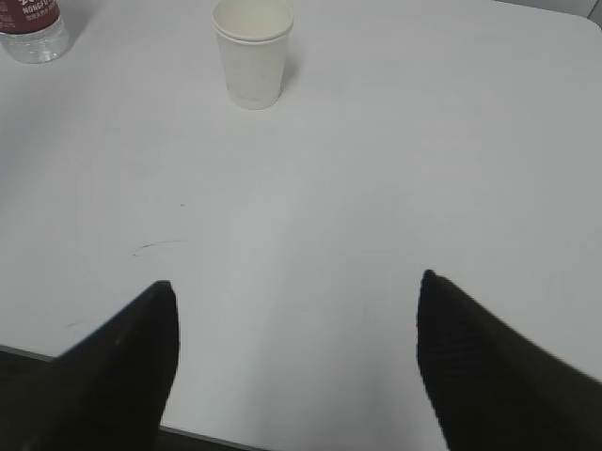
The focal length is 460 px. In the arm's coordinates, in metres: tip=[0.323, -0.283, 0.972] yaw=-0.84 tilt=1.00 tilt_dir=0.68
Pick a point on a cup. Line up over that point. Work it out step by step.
Cup: at (251, 27)
Where the gripper would land: (268, 425)
Offset right in the picture ≈ -0.025 m
Offset up in the picture ≈ 0.349 m
Picture right, in the arm's axes = (cos(yaw), sin(yaw)) = (cos(-0.84), sin(-0.84)) = (0.667, -0.745)
Picture up, in the arm's axes = (-sin(yaw), cos(yaw)) = (0.745, 0.667)
Move = offset right * picture right + offset up * picture up = -0.025 * (0.667, -0.745) + 0.349 * (0.745, 0.667) = (0.243, 0.251) m
New position = tip + move = (0.323, -0.283) + (0.243, 0.251) = (0.566, -0.032) m
Distance to move = sqrt(0.243^2 + 0.251^2) = 0.349 m
Lined up to begin with (within 0.02 m)? 0.349 >= 0.02, so no
